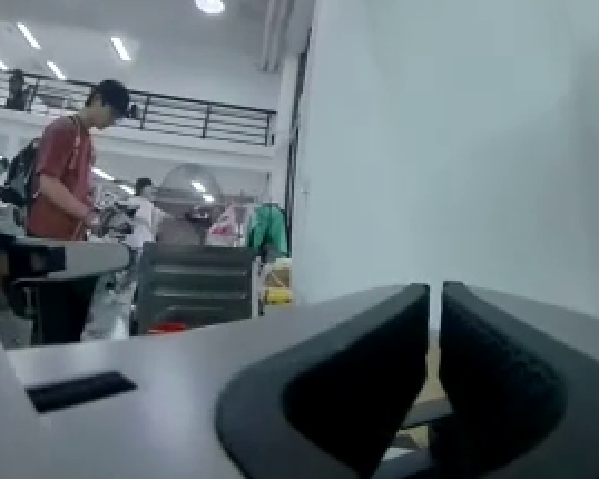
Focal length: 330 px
- Which one is closer up, the surface at <156, 154> or the surface at <148, 41>? Return JSON.
- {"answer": "surface at <148, 41>"}
- Which one is closer up, the surface at <482, 192> or the surface at <586, 139>? Return JSON.
- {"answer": "surface at <586, 139>"}
- Which one is closer up, the surface at <203, 137> or the surface at <479, 277>? Return JSON.
- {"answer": "surface at <479, 277>"}
- Estimate how far from the lens the surface at <203, 79> is. Use feet. Return JSON.
- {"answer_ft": 19.1}
- How far is the surface at <482, 192> located from the surface at <148, 41>, in feet? Return JSON.
- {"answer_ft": 21.5}
- need distance the surface at <156, 154> to the surface at <203, 79>
Use feet. Return JSON.
- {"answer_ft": 5.2}
